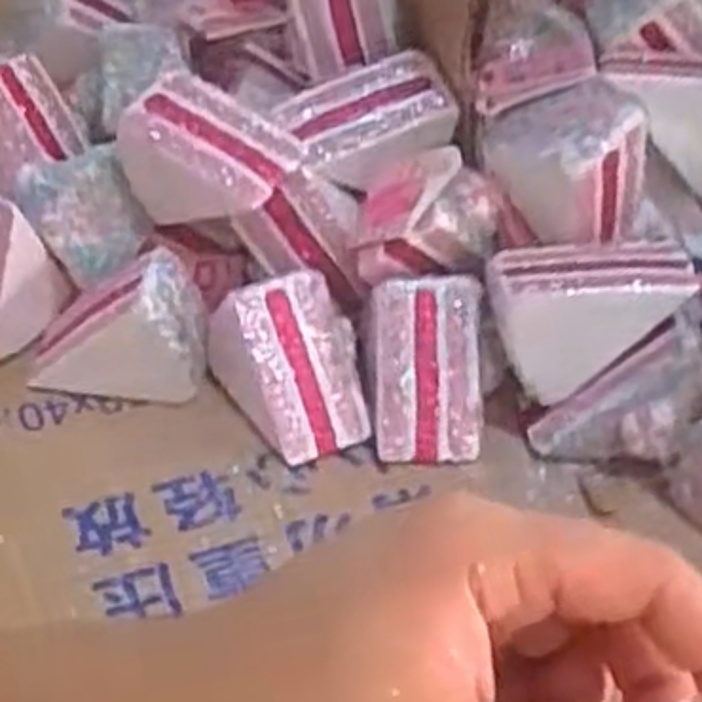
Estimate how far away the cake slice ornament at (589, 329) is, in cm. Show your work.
Opposite edges: (486, 289), (700, 289)
True size ≈ 10.3 cm
Size in the image = 700 - 486 = 214 px
Focal length ≈ 1200 px
Distance from the camera = focal length × true size / size in the image = 1200 × 10.3 / 214 = 57.8 cm
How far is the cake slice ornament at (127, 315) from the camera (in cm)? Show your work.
Opposite edges: (32, 362), (206, 362)
True size ≈ 8.9 cm
Size in the image = 206 - 32 = 174 px
Distance from the camera = focal length × true size / size in the image = 1200 × 8.9 / 174 = 61.4 cm
